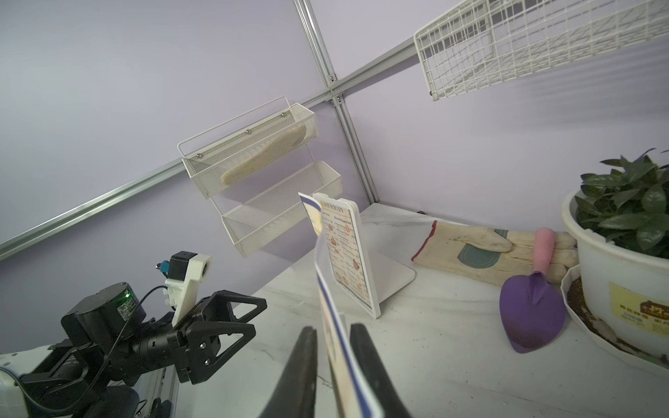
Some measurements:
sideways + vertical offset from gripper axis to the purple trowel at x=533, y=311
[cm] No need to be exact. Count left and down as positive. -27, 18
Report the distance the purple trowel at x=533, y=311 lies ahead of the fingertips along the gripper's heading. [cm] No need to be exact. 16
